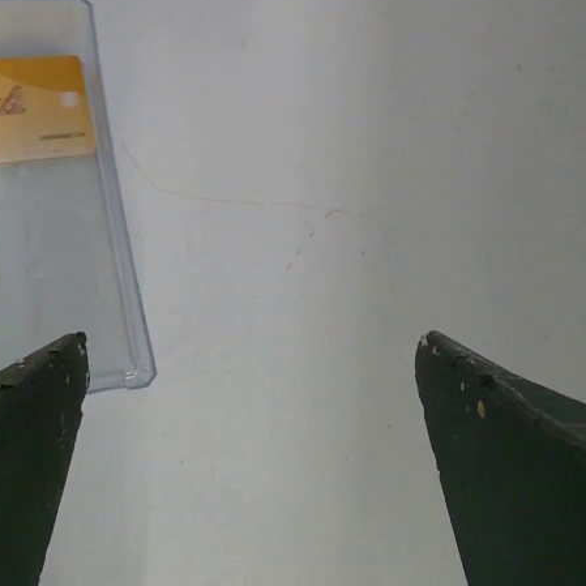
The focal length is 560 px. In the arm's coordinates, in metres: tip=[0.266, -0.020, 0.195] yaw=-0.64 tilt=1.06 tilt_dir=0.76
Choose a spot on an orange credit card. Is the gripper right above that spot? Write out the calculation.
Orange credit card: at (5, 108)
Spot straight below the gripper: (159, 356)
Gap right in the picture ≈ -0.091 m
Gap up in the picture ≈ 0.138 m
Picture right, in the arm's axes = (cos(yaw), sin(yaw)) = (cos(-0.64), sin(-0.64)) = (0.802, -0.597)
Picture up, in the arm's axes = (-sin(yaw), cos(yaw)) = (0.597, 0.802)
Move = gap right × picture right + gap up × picture up = -0.091 × (0.802, -0.597) + 0.138 × (0.597, 0.802) = (0.009, 0.165) m
Goal = tip + move = (0.266, -0.020) + (0.009, 0.165) = (0.275, 0.145) m
Length of the move = √(0.009² + 0.165²) = 0.165 m
Lined up (within 0.02 m)? 0.165 ≥ 0.02, so no
